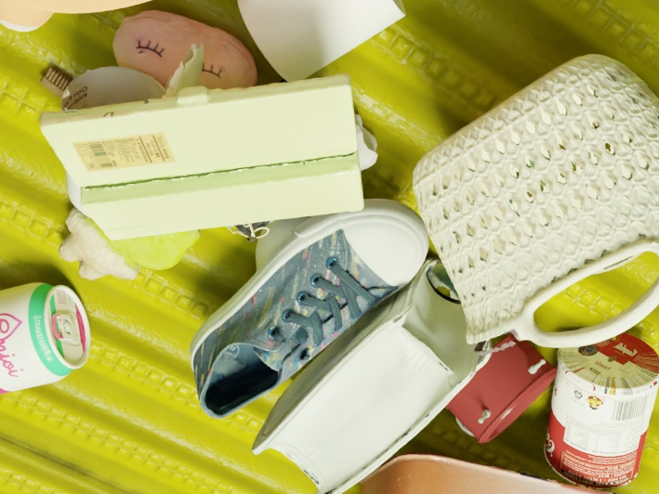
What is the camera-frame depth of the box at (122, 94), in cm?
59.2
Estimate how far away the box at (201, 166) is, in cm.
54.8
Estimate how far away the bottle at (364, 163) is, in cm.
67.2
